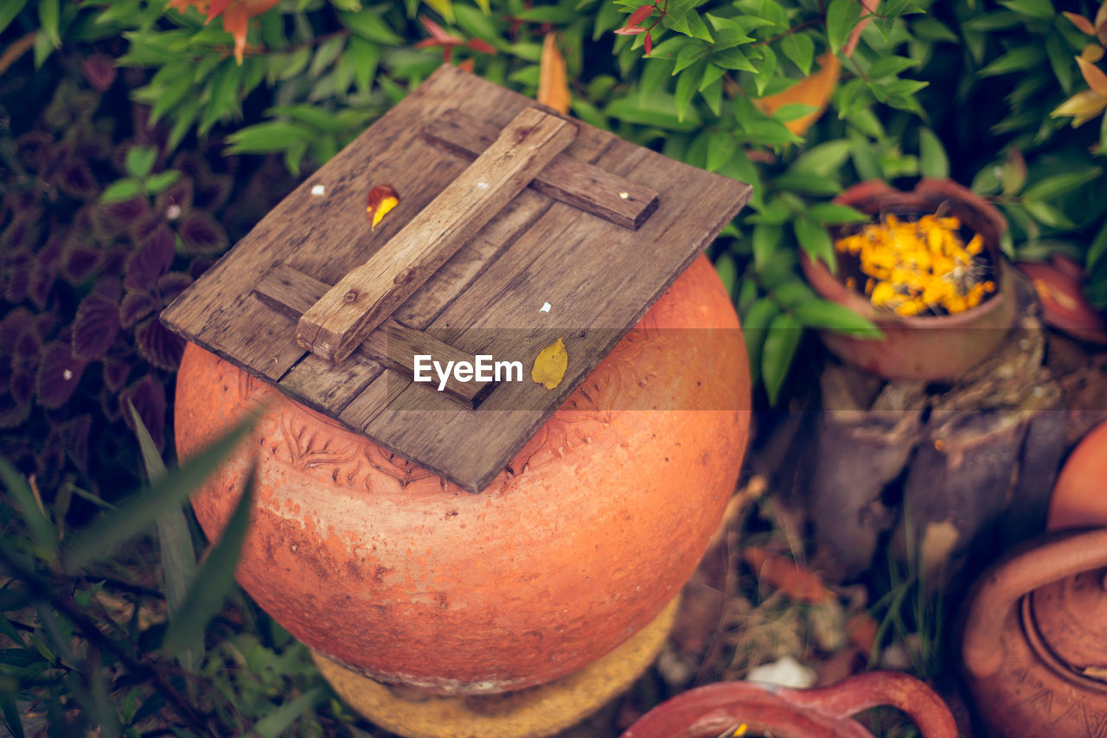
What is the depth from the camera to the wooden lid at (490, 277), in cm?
115.0
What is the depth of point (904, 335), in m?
1.356
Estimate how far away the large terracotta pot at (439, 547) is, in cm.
114.6
